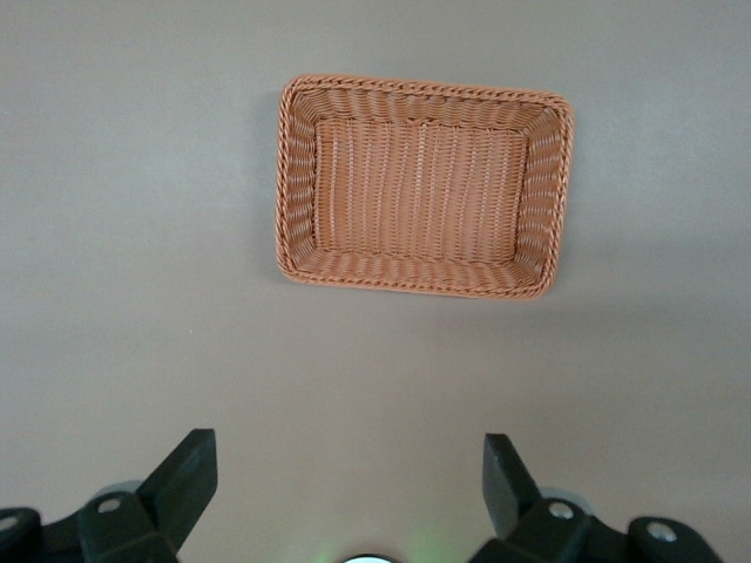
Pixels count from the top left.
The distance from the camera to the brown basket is 0.597 meters.
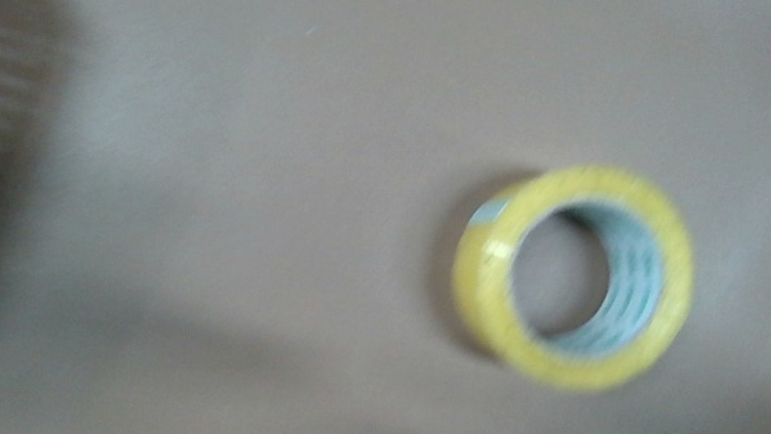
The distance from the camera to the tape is 0.269 meters.
